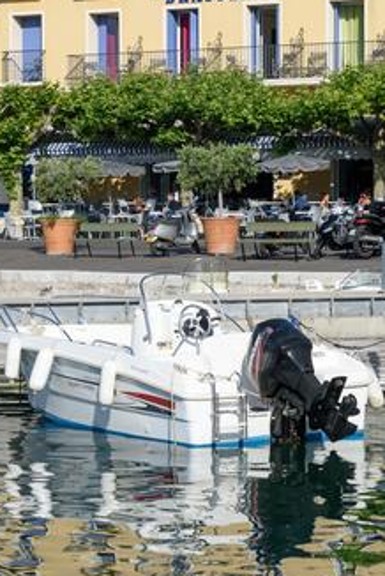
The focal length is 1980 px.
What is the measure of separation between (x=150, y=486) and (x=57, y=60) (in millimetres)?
44556

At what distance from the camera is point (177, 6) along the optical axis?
5918cm

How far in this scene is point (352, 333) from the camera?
88.0 ft

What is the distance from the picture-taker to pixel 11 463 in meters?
19.1

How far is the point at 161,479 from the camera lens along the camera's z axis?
59.2 feet

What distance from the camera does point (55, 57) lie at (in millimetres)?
61194

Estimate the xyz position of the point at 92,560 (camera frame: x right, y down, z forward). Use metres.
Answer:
(-0.70, 1.90, 13.81)

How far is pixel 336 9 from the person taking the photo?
5689 cm

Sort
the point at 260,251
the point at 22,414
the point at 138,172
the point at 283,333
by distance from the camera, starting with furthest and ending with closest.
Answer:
the point at 138,172 → the point at 260,251 → the point at 22,414 → the point at 283,333

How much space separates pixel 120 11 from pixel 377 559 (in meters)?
47.6

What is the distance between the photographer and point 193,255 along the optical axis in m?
41.7

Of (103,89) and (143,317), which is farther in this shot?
(103,89)

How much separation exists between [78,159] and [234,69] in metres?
9.90

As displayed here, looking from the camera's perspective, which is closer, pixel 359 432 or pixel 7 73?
pixel 359 432

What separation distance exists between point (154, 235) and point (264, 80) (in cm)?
1496

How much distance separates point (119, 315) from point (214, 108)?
96.9 ft

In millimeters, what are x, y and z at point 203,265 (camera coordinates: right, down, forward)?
(140, -267, 24090)

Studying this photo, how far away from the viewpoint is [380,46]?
5570 centimetres

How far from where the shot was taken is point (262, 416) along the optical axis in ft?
63.9

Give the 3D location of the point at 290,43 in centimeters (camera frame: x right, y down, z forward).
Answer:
(282, -702, 5730)

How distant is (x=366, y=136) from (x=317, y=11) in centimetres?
498

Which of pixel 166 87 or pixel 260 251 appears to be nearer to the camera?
pixel 260 251

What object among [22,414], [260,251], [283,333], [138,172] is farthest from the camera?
[138,172]
